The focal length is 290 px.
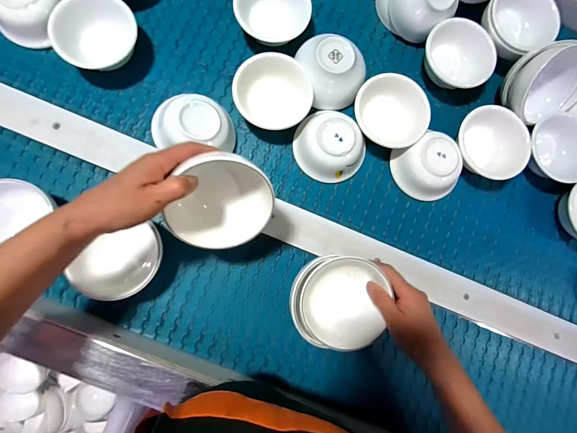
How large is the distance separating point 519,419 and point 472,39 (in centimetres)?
58.3

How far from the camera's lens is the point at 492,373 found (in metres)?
0.439

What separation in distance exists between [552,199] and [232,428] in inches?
22.86

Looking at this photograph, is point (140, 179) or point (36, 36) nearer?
point (140, 179)

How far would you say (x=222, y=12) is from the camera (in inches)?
18.09

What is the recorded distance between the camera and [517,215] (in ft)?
1.544

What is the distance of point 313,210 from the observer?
1.445 ft

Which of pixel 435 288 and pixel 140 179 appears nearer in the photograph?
pixel 140 179

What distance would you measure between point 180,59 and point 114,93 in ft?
0.361

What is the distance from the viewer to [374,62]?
0.475m

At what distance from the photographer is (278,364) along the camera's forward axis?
0.409 meters

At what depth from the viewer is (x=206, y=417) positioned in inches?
9.15

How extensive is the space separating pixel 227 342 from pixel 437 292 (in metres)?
0.321

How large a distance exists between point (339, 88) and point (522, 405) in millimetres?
554

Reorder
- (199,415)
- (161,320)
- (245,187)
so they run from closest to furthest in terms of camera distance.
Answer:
(199,415) < (245,187) < (161,320)

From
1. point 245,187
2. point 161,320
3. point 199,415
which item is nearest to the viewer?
point 199,415

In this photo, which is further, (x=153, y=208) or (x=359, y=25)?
(x=359, y=25)

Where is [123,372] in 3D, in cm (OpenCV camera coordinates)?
(-20.0, 18.9, 34.7)

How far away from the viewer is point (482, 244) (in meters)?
0.461

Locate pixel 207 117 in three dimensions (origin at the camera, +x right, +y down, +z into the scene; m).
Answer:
(-0.107, -0.131, 0.380)

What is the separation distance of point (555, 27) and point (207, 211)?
593 millimetres

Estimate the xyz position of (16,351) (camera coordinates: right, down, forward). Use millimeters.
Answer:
(-324, 161, 342)

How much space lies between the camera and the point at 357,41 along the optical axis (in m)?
0.476
